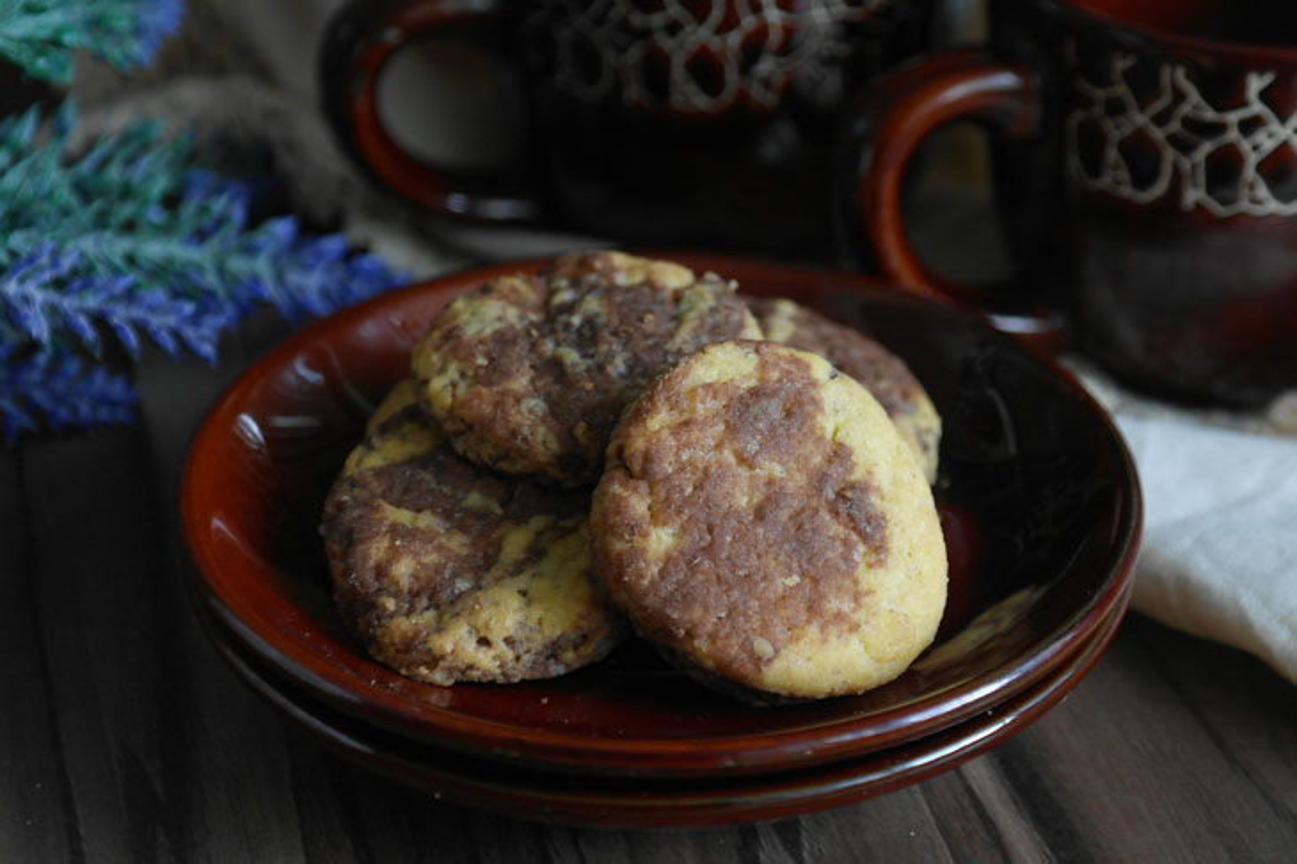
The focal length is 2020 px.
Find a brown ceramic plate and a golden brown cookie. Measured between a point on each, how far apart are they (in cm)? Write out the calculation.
Brown ceramic plate: pixel (636, 703), depth ≈ 35.9 cm
Golden brown cookie: pixel (770, 523), depth ≈ 35.9 cm
Offset in the image plane ≈ 4.0 cm
Depth offset = 35.9 - 35.9 = 0.0 cm
Total distance = √(offset in the image plane² + depth offset²) = √(4.0² + 0.0²) = 4.0 cm
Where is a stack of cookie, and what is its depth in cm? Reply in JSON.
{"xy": [642, 488], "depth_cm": 35.6}
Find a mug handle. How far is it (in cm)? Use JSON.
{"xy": [898, 144], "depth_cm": 47.9}
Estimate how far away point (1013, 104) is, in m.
0.487
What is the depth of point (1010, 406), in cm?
43.0
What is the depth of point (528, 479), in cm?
38.4
